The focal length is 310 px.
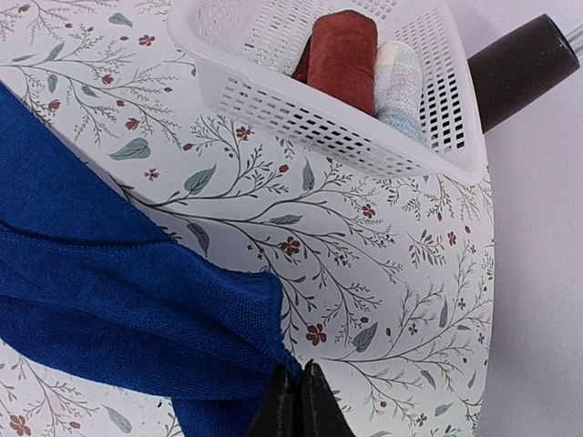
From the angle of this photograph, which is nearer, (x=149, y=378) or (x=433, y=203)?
(x=149, y=378)

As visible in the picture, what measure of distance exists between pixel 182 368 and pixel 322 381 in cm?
13.5

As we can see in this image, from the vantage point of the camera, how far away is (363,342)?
0.834ft

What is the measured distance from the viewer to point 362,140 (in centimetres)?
21.9

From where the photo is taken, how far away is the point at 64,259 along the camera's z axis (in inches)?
6.58

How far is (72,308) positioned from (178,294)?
0.075 m

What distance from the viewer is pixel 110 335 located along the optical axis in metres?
0.166

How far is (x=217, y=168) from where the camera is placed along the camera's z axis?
0.245 m

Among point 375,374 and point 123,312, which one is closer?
point 123,312

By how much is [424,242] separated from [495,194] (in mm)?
248

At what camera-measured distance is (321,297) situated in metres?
0.251

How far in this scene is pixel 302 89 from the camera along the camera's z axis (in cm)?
16.6

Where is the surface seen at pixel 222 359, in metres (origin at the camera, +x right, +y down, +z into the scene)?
(-0.044, 0.090, 0.178)

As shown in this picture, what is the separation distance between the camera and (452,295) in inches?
12.35

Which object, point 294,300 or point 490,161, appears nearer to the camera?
point 294,300

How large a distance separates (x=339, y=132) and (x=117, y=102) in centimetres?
18.7

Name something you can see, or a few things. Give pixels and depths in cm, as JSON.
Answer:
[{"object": "paler roll", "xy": [399, 77], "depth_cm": 26.9}, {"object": "dark red roll", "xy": [339, 55], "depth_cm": 24.8}]

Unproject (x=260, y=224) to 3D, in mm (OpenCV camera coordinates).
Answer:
(-26, 7, 247)
